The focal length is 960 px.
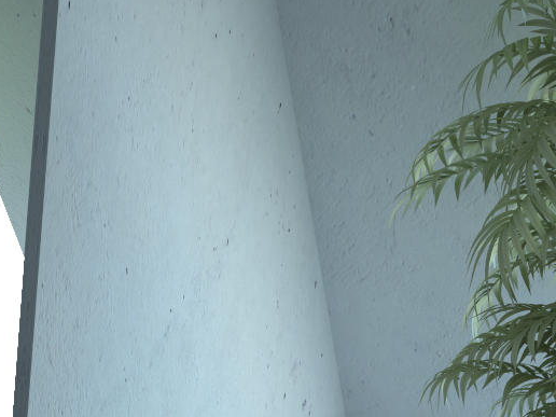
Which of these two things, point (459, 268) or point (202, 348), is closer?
point (202, 348)

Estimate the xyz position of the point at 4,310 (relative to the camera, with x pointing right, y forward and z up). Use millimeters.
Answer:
(-458, 1595, -172)

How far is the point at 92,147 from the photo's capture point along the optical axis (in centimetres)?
178

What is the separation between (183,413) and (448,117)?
1026 mm

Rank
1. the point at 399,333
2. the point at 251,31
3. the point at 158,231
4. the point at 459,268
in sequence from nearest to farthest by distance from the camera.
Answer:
the point at 158,231 < the point at 251,31 < the point at 459,268 < the point at 399,333

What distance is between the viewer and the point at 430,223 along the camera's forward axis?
2.72 metres

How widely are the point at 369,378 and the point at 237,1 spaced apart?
141cm

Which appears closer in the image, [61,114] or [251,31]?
[61,114]

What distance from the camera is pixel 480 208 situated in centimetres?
263

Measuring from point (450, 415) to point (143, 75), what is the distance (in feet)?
5.65

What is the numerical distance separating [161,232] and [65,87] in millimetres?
444

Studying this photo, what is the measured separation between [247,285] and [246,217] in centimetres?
18

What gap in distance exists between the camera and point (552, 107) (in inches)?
64.7

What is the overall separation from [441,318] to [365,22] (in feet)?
3.14

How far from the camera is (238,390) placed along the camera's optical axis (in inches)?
96.3

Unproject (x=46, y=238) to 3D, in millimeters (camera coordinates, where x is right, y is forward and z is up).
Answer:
(-402, 1665, -53)

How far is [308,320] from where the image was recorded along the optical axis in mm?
2890

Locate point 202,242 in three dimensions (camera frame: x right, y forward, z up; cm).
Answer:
(-18, 221, -8)

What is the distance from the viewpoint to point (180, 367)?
2147 millimetres

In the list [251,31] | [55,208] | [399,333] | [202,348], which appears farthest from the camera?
[399,333]

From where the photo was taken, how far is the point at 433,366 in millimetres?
3014

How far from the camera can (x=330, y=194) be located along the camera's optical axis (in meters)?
2.79

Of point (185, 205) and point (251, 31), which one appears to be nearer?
point (185, 205)
